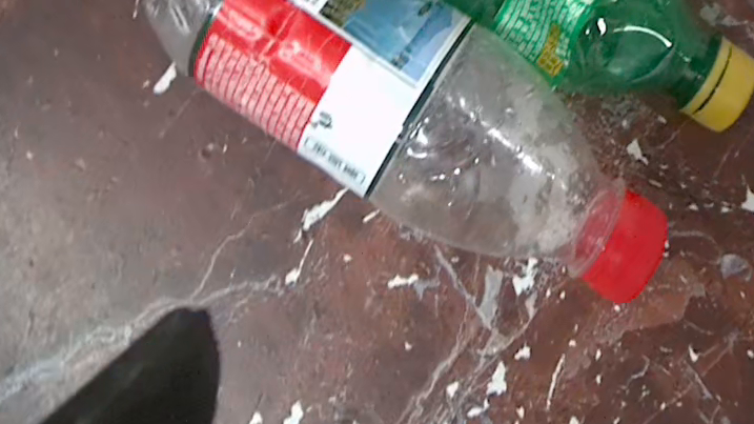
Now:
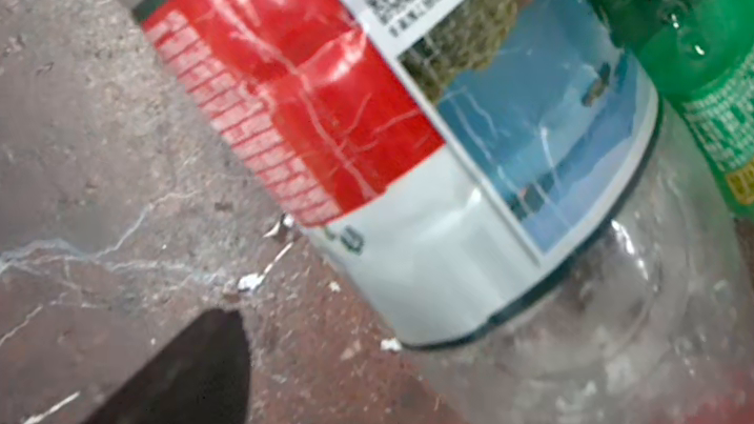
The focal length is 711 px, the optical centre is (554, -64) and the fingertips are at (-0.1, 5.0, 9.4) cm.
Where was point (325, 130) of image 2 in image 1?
[295, 63]
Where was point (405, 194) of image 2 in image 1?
[340, 77]
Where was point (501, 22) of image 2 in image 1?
out of view
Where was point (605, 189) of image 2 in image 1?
[441, 47]
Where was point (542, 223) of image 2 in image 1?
[411, 68]
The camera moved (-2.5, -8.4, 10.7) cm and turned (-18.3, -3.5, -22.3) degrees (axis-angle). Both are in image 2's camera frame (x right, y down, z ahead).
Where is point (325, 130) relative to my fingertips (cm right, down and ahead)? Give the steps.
Same point in image 1: (295, 63)
Lens distortion: small
Without the rotation = (295, 63) rotated by (18.3, 3.5, 22.3) degrees = (354, -260)
Shift in y = -260 - 130 = -390 px
Pixels from centre = -260 - (-64) = -196 px
Depth = (focal length × move down - pixels from centre × move ahead) / shift = (711 × (-8.4) - (-196) × 10.7) / (-390) = (-5972.4 - (-2097.2)) / (-390) = -3875.2 / (-390) = 9.9 cm
Right of the camera ≈ -3.2 cm
Down from the camera ≈ 2.5 cm
Offset = (right, down, depth) - fingertips = (-3.2, 2.5, 9.9) - (-0.1, 5.0, 9.4) = (-3.1, -2.5, 0.5) cm
Is that point where the fingertips would close? no
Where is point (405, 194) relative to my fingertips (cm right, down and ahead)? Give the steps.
Same point in image 1: (340, 77)
Lens distortion: small
Without the rotation = (340, 77) rotated by (18.3, 3.5, 22.3) degrees = (392, -230)
Shift in y = -230 - 194 = -424 px
Pixels from centre = -230 - (-64) = -166 px
Depth = (focal length × move down - pixels from centre × move ahead) / shift = (711 × (-8.4) - (-166) × 10.7) / (-424) = (-5972.4 - (-1776.2)) / (-424) = -4196.2 / (-424) = 9.9 cm
Right of the camera ≈ -2.1 cm
Down from the camera ≈ 3.3 cm
Offset = (right, down, depth) - fingertips = (-2.1, 3.3, 9.9) - (-0.1, 5.0, 9.4) = (-2.0, -1.7, 0.5) cm
Is that point where the fingertips would close? maybe
